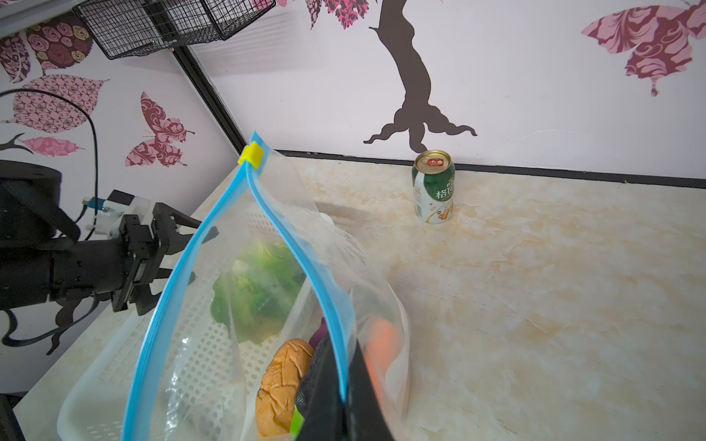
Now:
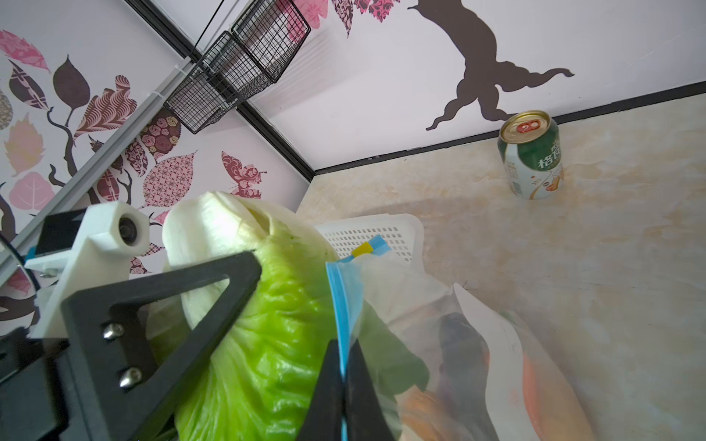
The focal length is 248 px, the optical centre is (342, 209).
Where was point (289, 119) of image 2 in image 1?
[232, 86]
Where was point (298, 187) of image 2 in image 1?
[227, 158]
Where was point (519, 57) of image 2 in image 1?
[445, 106]
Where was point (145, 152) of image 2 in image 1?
[28, 55]
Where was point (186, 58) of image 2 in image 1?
out of view
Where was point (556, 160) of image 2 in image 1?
[449, 195]
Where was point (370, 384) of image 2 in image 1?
on the gripper
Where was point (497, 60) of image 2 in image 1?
[428, 102]
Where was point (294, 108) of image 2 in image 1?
[241, 76]
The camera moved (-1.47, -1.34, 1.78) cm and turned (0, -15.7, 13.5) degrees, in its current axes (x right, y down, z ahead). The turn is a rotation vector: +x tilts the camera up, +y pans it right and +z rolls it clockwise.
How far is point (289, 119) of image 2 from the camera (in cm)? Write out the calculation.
Match in image 1: (232, 86)
Lens distortion: small, but non-square pixels can throw off triangulation
Depth by eye: about 74.0 cm
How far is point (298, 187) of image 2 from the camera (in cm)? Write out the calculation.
Match in image 1: (227, 158)
Lens distortion: small
Without the rotation = (227, 158) rotated by (0, 15.7, -13.5) degrees = (294, 181)
Disparity in y = 181 - 187 = -6 px, too small to triangulate
Depth by eye: about 88.4 cm
